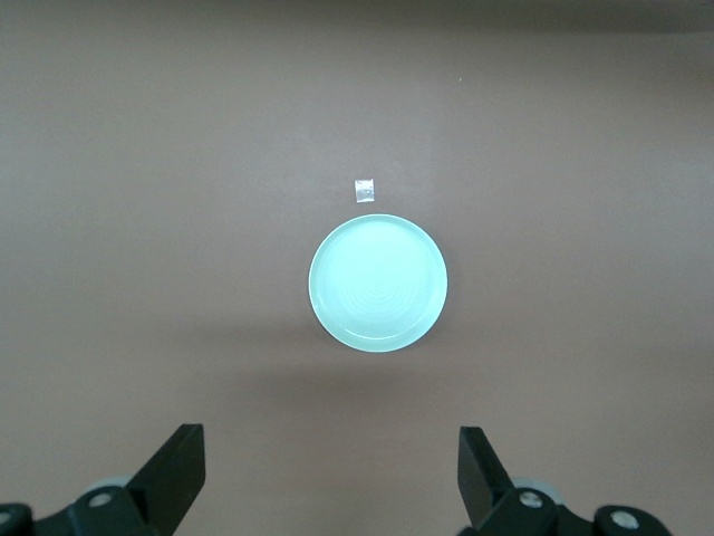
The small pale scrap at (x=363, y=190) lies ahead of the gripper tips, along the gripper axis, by 42.8 centimetres.
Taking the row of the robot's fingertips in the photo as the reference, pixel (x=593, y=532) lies below it.
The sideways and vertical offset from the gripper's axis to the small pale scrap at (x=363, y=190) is 1.3 centimetres to the right and 13.5 centimetres up.
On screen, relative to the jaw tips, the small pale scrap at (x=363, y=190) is higher.
